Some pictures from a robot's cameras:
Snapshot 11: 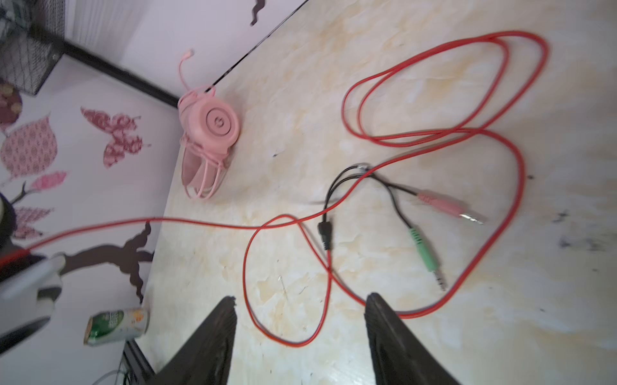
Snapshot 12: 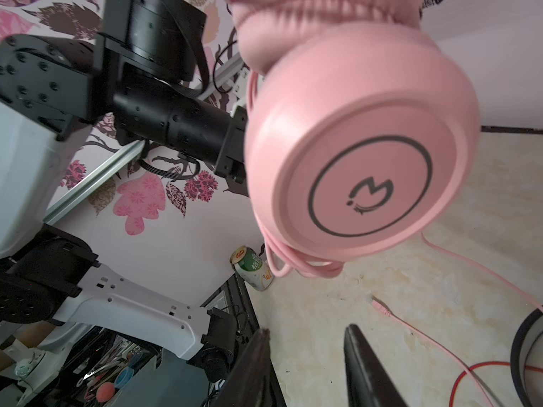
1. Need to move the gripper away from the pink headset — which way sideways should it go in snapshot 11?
Right.
